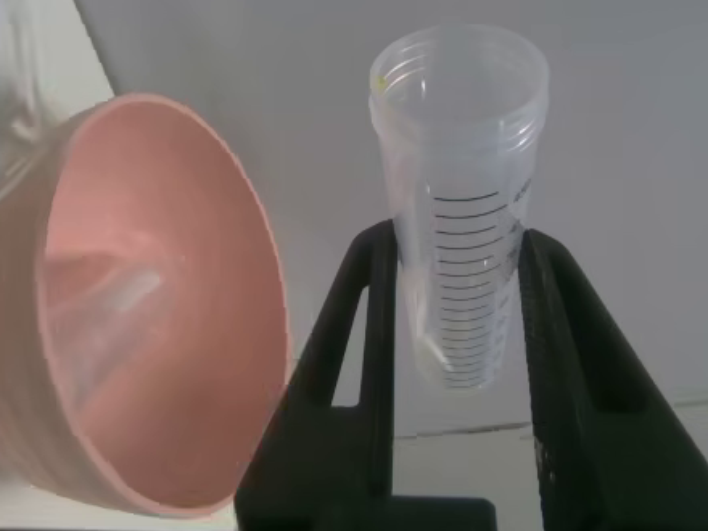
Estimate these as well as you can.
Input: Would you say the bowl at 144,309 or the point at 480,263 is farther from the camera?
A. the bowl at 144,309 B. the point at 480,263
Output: A
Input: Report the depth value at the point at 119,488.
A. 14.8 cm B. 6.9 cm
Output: A
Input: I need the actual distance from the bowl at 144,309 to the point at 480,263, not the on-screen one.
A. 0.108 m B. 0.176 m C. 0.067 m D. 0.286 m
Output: B
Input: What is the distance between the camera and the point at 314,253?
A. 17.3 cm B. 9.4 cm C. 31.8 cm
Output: C
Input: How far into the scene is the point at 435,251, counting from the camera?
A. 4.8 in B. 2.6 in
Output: A
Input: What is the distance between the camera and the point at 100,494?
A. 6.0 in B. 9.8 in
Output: A
